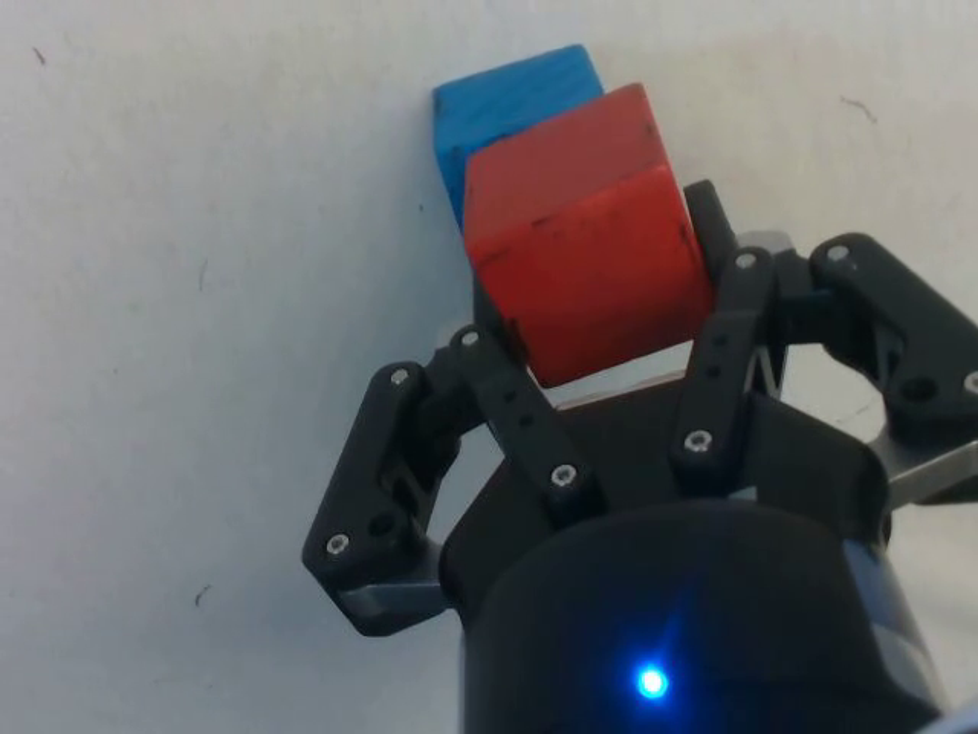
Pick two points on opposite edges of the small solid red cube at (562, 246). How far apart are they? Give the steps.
Physical size ≈ 4.4 cm
Edge pixels: (477, 276), (683, 204)
Apparent size = √((683 - 477)² + (276 - 204)²) = 218 px
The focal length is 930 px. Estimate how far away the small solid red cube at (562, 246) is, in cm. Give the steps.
Depth = focal length × physical size / apparent size = 930 × 4.4 / 218 = 18.8 cm
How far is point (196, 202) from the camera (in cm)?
31.4
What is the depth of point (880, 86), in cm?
30.0
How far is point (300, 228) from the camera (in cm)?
32.2
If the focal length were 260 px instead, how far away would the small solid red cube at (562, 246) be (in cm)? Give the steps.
Depth = focal length × physical size / apparent size = 260 × 4.4 / 218 = 5.2 cm
